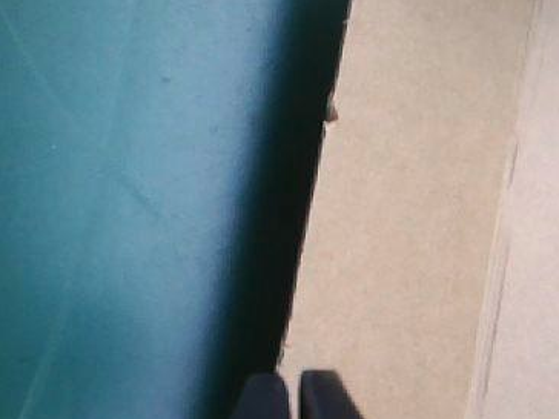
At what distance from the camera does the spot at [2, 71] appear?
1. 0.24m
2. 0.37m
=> 1.
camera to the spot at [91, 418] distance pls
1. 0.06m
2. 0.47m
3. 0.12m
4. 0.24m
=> 4.
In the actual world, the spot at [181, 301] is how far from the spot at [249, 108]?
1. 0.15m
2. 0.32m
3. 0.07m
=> 3.
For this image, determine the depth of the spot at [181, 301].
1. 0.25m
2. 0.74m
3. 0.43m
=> 1.
